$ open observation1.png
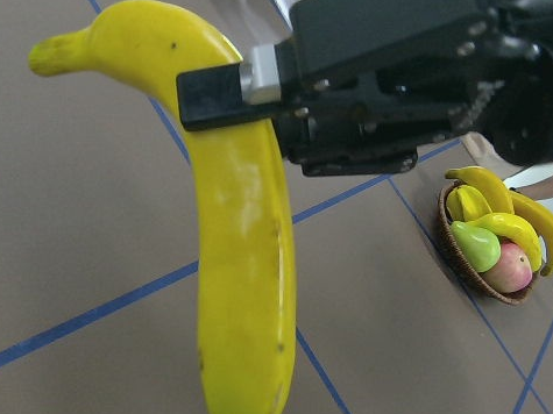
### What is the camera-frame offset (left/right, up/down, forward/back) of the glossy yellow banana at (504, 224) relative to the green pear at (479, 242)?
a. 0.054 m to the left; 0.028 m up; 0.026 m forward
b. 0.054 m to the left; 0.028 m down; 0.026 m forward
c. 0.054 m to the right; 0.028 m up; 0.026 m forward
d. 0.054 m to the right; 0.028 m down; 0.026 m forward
c

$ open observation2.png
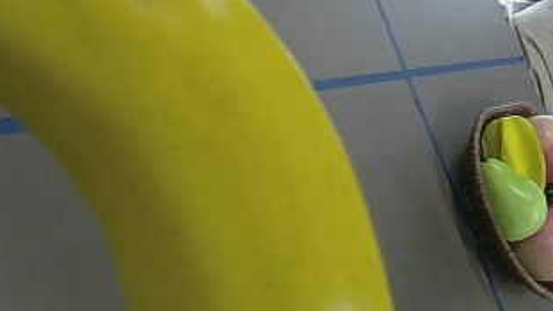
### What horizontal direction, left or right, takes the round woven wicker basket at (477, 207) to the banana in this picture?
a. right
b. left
b

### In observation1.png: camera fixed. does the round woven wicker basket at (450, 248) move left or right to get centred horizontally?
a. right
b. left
b

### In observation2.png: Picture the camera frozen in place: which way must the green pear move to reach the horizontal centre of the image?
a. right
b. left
b

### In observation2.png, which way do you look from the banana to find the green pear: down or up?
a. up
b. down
b

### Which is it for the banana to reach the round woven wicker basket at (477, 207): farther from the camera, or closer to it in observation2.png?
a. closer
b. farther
b

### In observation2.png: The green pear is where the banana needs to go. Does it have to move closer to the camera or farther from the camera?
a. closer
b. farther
b

